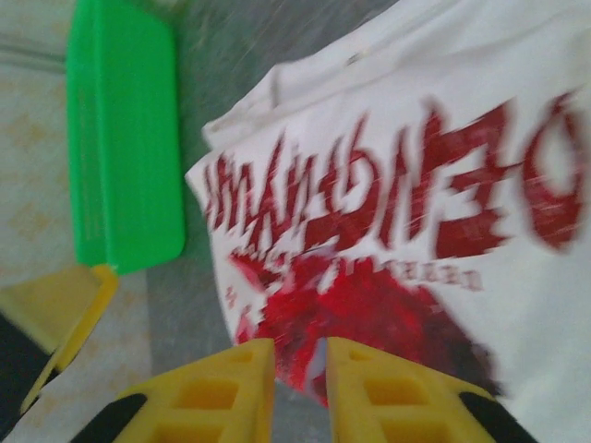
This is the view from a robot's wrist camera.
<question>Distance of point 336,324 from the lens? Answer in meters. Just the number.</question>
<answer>0.188</answer>
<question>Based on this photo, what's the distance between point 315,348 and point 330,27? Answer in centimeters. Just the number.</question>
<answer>20.8</answer>
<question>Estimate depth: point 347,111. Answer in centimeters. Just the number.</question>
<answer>17.6</answer>
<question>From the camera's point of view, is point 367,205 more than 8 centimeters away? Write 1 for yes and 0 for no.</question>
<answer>1</answer>
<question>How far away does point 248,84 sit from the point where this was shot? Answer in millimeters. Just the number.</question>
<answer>328</answer>
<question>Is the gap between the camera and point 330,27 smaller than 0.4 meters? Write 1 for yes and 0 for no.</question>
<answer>1</answer>
